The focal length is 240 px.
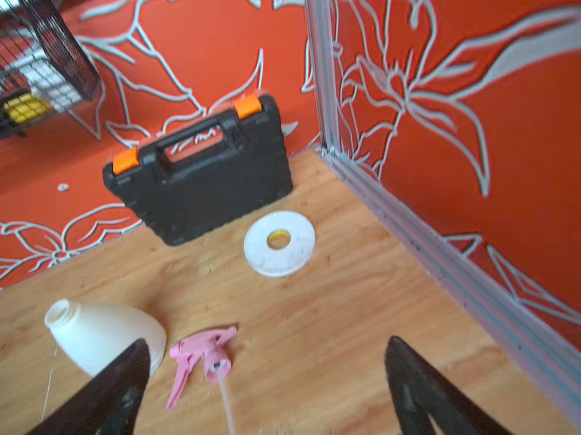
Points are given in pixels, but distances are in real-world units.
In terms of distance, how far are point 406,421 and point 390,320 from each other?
0.779ft

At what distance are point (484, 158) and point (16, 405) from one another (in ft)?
2.257

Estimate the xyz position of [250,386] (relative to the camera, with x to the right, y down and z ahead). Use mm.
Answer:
(-49, 186, 287)

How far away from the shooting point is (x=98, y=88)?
395 millimetres

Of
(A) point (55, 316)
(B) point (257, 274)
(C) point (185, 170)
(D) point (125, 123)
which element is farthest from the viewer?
(D) point (125, 123)

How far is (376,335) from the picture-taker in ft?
0.984

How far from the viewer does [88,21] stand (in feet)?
1.114

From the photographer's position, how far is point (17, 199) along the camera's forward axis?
0.434 meters

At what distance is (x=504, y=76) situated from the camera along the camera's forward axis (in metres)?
0.242

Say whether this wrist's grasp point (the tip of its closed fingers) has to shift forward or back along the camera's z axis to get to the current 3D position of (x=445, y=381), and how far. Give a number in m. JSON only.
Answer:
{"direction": "back", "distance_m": 0.018}

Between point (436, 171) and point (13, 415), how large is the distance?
0.679 meters

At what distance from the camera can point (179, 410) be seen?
0.283m

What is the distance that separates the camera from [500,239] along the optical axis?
1.058 ft

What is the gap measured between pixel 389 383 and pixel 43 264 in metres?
0.751

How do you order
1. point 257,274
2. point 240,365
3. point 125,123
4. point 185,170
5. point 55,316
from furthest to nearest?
point 125,123, point 257,274, point 185,170, point 240,365, point 55,316

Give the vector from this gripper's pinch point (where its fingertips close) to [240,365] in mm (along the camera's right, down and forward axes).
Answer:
(-56, 124, 209)

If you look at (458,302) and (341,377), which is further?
(458,302)

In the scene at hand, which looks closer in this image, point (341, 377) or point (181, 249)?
point (341, 377)

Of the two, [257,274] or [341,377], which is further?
[257,274]

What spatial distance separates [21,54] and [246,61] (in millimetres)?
350

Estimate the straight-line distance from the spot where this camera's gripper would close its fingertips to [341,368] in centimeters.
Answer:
22.7

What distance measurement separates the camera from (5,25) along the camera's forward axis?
11.85 inches

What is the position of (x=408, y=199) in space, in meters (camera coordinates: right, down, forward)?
(0.208, -0.030, 0.458)

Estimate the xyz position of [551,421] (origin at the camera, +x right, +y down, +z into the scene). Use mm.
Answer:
(223, 164, 236)

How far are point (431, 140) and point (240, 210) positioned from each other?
318 mm

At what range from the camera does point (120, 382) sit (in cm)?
7.4

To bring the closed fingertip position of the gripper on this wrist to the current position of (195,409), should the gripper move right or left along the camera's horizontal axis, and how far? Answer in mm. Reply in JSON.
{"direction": "left", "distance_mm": 104}
